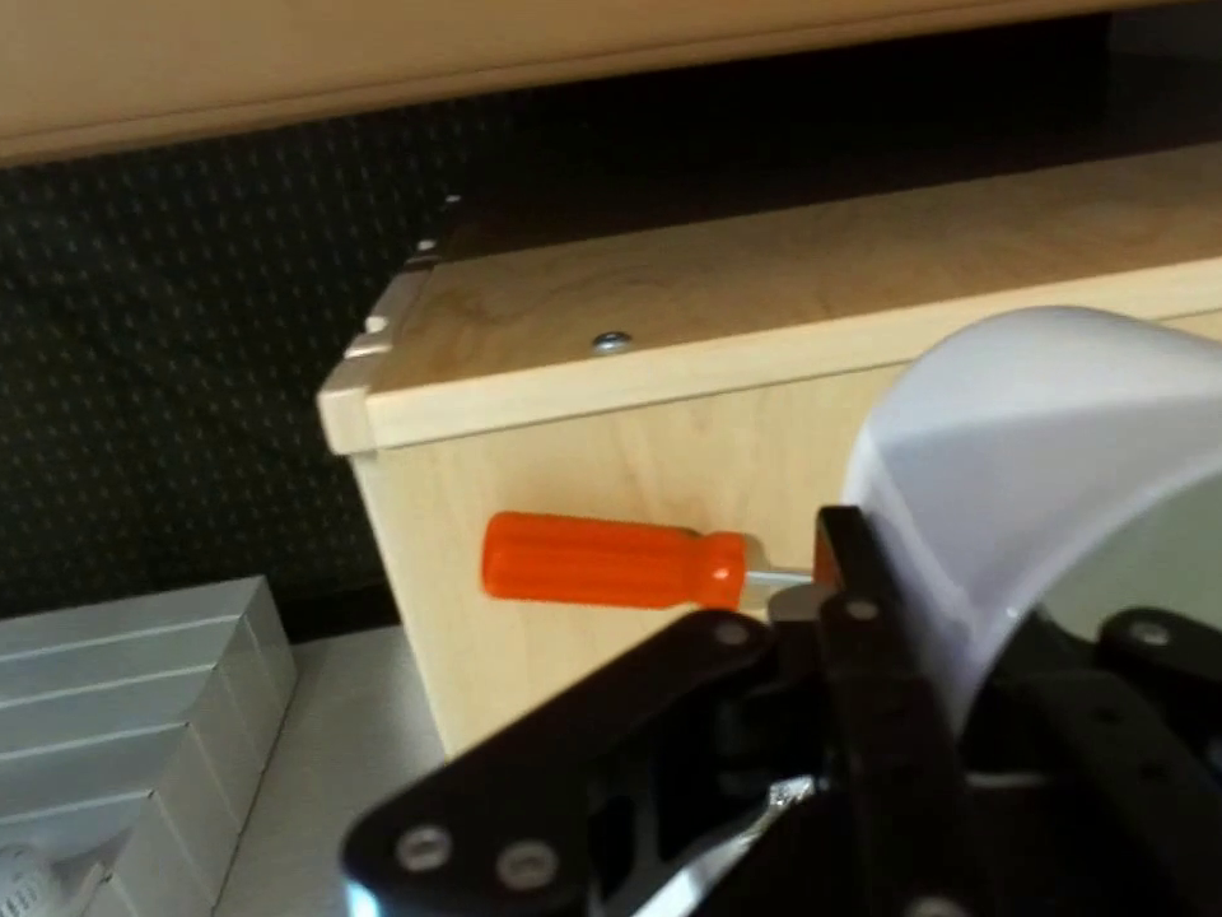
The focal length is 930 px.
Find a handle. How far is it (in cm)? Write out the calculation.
Location: (559, 558)
Edges: (483, 553), (745, 573)
Size in the image = √((745 - 483)² + (573 - 553)²) = 263 px
Physical size ≈ 8.7 cm
Depth = focal length · physical size / size in the image = 930 · 8.7 / 263 = 30.8 cm
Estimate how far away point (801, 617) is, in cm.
13.7
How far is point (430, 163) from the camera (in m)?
0.97
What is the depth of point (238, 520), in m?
1.12
